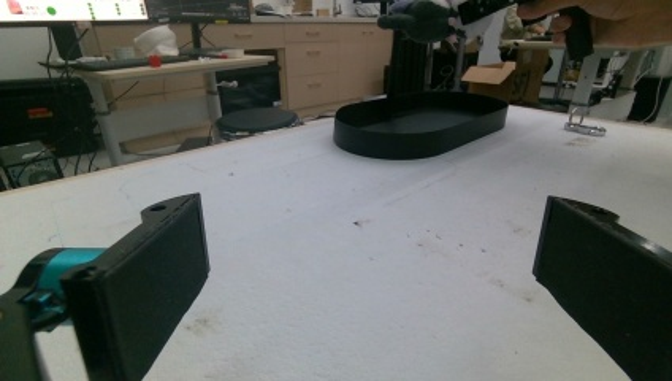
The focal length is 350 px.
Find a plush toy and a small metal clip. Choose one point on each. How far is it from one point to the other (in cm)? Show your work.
Plush toy: pixel (423, 18), depth: about 42.6 cm
Small metal clip: pixel (577, 127), depth: about 47.5 cm
Gap in the image plane: about 26.0 cm
Depth gap = 47.5 - 42.6 = 4.9 cm
Straight-line distance = sqrt(gap in the image plane^2 + depth gap^2) = sqrt(26.0^2 + 4.9^2) = 26.5 cm
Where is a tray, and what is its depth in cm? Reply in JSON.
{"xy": [393, 134], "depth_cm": 36.8}
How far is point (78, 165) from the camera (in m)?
2.087
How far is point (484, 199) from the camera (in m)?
0.293
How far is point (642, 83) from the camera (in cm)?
250.7
